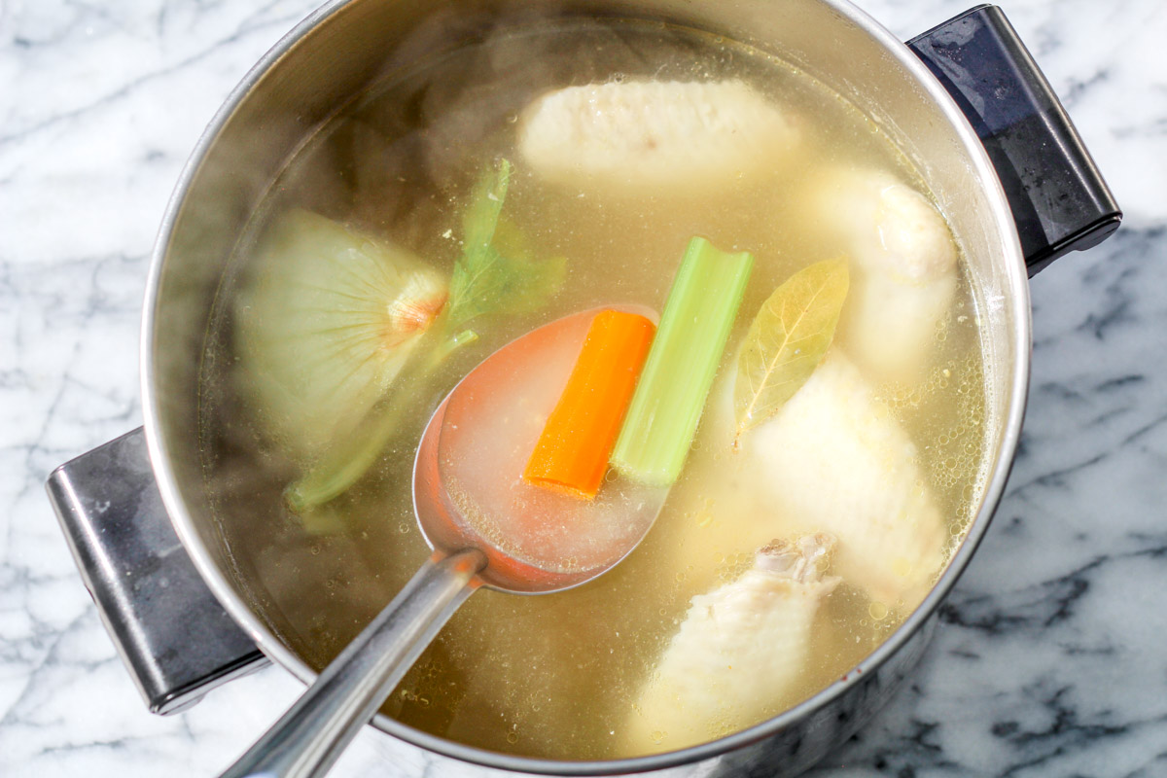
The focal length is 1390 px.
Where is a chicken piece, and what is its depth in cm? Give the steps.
Position in the image: (654, 134)
Endpoints: (518, 136), (795, 132)
Span in pixels = √((795 − 518)² + (136 − 132)²) = 277 px
Real span ≈ 8.6 cm
Depth = focal length × real span / span in pixels = 1390 × 8.6 / 277 = 43.2 cm
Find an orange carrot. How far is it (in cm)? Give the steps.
Position in the image: (590, 406)
Endpoints: (555, 490), (630, 315)
Span in pixels = √((630 − 555)² + (490 − 315)²) = 190 px
Real span ≈ 5.6 cm
Depth = focal length × real span / span in pixels = 1390 × 5.6 / 190 = 41.0 cm
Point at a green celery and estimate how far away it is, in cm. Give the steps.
Position in the image: (681, 363)
Endpoints: (638, 479), (723, 251)
Span in pixels = √((723 − 638)² + (479 − 251)²) = 243 px
Real span ≈ 7.2 cm
Depth = focal length × real span / span in pixels = 1390 × 7.2 / 243 = 41.2 cm
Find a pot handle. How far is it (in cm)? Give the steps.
Position in the image: (146, 579)
Endpoints: (83, 455), (204, 693)
Span in pixels = √((204 − 83)² + (693 − 455)²) = 267 px
Real span ≈ 7.1 cm
Depth = focal length × real span / span in pixels = 1390 × 7.1 / 267 = 37.0 cm
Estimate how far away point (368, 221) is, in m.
0.43
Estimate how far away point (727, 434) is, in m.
0.41
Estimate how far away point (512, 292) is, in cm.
42.6
